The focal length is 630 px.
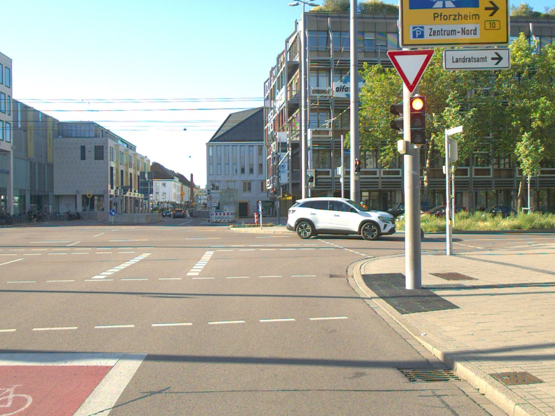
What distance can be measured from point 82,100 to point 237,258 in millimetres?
18993

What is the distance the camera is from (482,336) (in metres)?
7.33

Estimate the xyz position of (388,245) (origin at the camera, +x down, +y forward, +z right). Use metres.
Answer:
(1.28, 22.86, 4.01)

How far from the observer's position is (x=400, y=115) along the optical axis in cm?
5950

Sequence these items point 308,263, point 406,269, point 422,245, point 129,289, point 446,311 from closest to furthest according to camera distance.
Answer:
1. point 446,311
2. point 129,289
3. point 406,269
4. point 308,263
5. point 422,245

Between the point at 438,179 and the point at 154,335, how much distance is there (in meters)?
62.9

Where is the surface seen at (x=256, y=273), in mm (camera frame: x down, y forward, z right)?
(1349, 13648, -454)

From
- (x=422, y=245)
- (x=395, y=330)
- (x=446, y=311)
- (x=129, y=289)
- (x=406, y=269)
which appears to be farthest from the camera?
(x=422, y=245)

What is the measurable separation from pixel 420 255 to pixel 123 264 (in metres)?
8.38

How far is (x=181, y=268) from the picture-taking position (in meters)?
14.9

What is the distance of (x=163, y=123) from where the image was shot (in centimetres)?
3359

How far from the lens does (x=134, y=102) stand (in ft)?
110

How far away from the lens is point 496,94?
227 ft

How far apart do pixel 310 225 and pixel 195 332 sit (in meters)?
18.6

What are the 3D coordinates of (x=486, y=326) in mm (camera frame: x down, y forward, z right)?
(1367, 7687, 2537)

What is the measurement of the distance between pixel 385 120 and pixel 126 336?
2260 inches

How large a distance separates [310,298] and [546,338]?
4.15 meters

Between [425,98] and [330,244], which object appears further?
[425,98]

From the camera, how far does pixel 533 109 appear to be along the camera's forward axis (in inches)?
2175

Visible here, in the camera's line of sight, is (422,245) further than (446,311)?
Yes

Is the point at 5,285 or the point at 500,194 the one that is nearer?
the point at 5,285

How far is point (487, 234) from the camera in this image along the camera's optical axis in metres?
27.9

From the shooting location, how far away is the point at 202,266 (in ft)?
50.3
